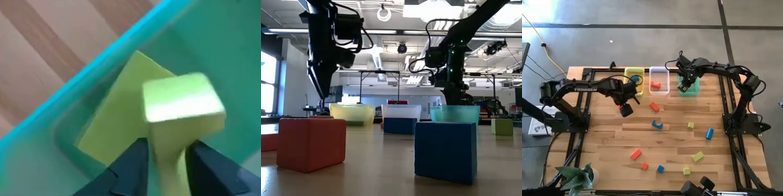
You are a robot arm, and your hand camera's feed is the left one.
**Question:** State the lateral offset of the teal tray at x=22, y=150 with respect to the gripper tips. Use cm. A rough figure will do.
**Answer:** Left 9 centimetres.

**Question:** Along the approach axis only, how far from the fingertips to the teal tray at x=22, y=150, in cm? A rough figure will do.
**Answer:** About 4 centimetres.

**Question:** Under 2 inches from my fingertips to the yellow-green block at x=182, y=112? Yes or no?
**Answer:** Yes.

